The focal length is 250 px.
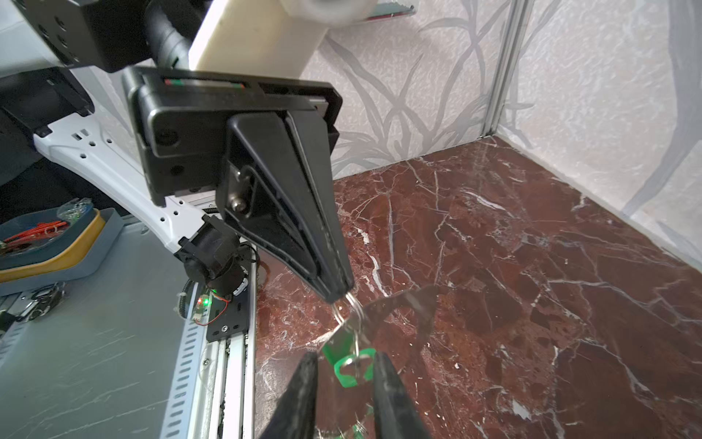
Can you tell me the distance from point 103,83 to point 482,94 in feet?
3.033

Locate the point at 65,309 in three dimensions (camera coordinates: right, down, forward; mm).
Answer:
(-574, 170, 512)

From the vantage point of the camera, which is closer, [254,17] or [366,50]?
[254,17]

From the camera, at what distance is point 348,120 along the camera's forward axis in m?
0.675

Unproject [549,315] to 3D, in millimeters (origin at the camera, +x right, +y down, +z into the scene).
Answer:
(315, 133, 374)

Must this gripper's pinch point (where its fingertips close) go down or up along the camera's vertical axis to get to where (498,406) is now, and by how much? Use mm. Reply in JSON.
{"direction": "down", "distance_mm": 168}

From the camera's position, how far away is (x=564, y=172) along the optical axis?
59.1 centimetres

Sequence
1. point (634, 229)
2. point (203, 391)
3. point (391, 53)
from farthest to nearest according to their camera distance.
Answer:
1. point (391, 53)
2. point (634, 229)
3. point (203, 391)

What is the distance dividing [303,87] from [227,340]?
42.3cm

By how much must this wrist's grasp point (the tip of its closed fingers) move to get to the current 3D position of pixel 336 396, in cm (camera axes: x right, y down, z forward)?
(-0.6, 17.6, 24.8)

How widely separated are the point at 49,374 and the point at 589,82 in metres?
1.129

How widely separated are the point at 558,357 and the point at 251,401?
1.412ft

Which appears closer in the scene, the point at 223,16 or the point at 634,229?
the point at 223,16

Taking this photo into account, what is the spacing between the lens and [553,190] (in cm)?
54.3

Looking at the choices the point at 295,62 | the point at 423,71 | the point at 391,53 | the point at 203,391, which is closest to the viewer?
the point at 295,62

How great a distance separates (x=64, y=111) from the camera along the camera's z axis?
1.002 ft

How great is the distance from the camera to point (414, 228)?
20.77 inches

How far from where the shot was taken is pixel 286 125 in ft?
0.366

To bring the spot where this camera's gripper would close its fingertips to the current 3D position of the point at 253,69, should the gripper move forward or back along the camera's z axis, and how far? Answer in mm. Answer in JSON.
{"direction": "forward", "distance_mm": 19}

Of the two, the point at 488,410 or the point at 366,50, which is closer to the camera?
the point at 488,410

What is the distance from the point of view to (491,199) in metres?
0.552

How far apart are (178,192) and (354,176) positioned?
58.5cm

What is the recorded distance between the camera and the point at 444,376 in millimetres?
340

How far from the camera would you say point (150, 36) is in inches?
5.93

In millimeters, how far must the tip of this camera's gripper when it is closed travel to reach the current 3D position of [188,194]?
107

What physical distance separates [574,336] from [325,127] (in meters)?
0.453

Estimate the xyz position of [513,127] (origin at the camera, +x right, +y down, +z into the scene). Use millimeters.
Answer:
(489, -251, 702)
